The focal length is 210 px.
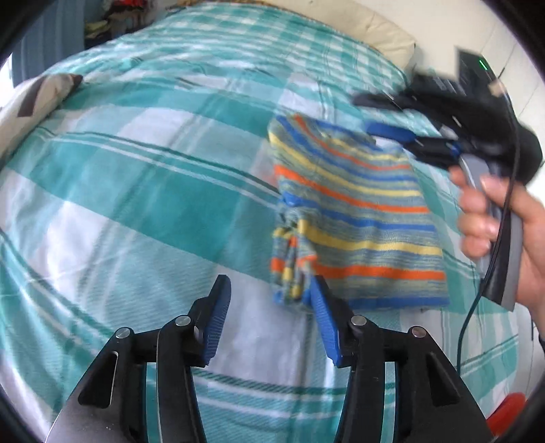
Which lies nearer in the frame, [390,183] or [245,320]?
[245,320]

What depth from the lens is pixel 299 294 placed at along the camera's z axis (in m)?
0.142

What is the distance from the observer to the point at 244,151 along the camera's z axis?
0.213 meters

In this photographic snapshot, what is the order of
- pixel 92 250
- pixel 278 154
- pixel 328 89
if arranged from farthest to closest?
pixel 328 89
pixel 278 154
pixel 92 250

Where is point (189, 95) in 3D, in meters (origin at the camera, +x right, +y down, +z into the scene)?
(-0.115, -0.187, 0.245)

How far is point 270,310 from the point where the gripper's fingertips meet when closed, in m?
0.025

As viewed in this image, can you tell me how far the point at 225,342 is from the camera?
0.385 ft

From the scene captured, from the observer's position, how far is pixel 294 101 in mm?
312

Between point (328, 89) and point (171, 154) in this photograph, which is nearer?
point (171, 154)

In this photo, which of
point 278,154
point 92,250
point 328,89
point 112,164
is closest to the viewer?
point 92,250

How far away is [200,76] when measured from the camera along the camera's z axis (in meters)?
0.292

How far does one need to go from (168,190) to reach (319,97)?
1.174ft

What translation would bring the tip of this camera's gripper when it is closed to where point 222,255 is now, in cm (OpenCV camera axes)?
(-3.3, -1.3, 1.7)

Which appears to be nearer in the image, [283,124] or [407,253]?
[407,253]

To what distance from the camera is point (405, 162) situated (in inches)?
9.67

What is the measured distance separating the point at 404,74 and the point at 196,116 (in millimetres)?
1606

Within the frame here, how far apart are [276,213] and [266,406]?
15.3 cm

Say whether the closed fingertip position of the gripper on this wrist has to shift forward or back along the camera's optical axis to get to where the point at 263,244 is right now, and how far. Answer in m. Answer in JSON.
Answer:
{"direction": "forward", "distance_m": 0.032}

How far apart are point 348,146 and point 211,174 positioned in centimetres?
19.4

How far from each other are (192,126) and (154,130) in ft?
0.151

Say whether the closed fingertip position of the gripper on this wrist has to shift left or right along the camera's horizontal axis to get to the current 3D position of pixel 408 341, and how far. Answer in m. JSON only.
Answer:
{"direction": "right", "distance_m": 0.056}

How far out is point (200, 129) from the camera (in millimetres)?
213

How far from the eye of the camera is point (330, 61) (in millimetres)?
747

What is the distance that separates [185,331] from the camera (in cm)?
6.9

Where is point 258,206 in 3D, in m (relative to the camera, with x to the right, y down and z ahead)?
(-0.010, -0.017, 0.181)

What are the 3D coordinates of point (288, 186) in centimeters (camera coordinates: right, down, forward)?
(1.7, -3.6, 18.9)

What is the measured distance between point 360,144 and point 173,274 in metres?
0.292
